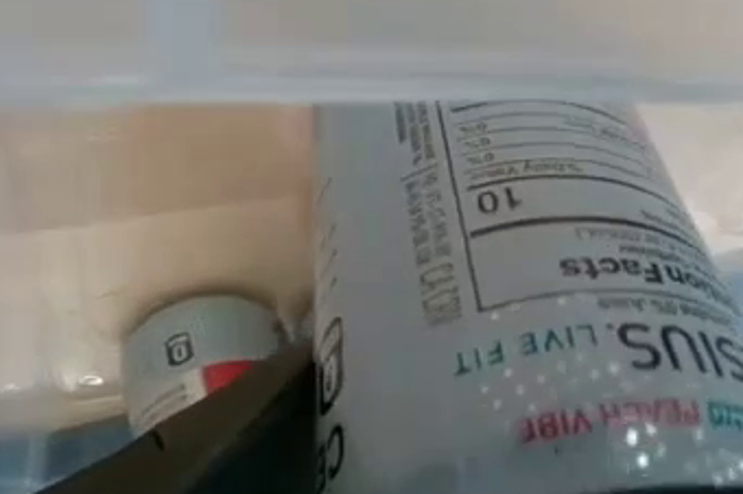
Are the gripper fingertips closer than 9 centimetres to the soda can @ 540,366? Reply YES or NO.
YES
